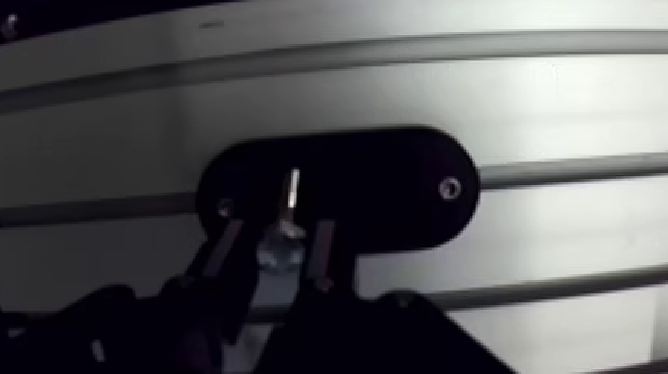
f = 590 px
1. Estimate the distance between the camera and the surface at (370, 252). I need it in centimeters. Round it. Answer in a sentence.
That's 22 cm.
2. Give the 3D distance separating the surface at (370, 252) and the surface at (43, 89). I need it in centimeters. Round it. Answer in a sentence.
That's roughly 15 cm.
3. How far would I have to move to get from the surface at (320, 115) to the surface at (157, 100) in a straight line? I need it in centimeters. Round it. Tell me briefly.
Approximately 6 cm.
